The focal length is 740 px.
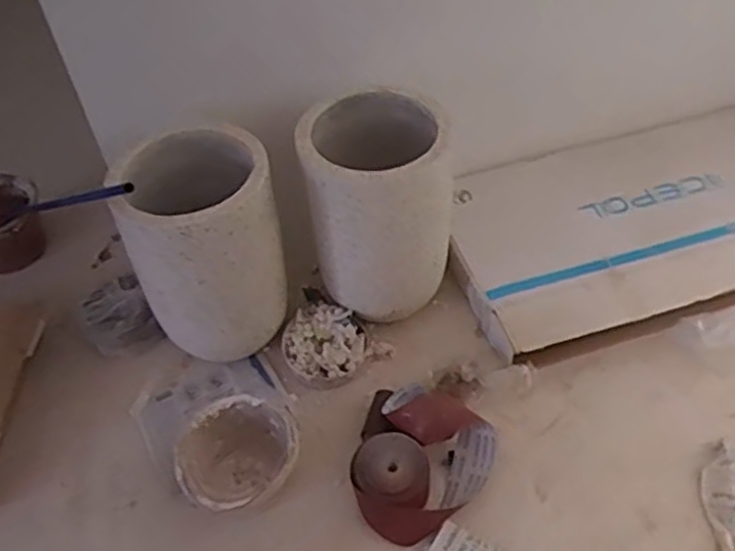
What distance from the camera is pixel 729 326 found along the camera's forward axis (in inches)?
70.28

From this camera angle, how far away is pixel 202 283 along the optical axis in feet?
5.034

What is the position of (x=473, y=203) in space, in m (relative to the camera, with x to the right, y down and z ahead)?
(0.281, -0.192, 1.966)

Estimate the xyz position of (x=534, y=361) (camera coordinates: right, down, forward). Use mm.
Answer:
(393, 201, 1737)

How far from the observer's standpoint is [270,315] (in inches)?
66.19

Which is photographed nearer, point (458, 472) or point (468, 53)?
point (468, 53)

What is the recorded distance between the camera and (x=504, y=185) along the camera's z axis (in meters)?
1.956

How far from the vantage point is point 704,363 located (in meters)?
1.763

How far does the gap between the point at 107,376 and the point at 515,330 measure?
0.964 meters

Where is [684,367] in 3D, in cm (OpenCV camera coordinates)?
(75.5, 21.9, 175.9)

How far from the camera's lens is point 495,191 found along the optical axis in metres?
1.962

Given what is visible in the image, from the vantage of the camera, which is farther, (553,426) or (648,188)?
(648,188)

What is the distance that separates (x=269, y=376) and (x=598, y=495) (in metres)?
0.775

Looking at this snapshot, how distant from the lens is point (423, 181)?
4.992 ft

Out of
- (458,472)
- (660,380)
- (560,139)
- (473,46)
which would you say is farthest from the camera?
(560,139)

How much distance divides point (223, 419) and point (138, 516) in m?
0.291

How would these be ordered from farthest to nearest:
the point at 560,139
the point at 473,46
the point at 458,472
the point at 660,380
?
1. the point at 560,139
2. the point at 660,380
3. the point at 458,472
4. the point at 473,46

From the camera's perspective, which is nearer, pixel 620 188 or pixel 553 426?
pixel 553 426

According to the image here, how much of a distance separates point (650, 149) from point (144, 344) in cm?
141.5

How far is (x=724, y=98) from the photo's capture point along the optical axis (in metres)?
2.085

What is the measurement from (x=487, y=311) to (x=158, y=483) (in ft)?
2.840

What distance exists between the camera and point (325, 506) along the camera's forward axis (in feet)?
5.204

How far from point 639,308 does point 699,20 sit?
743 mm
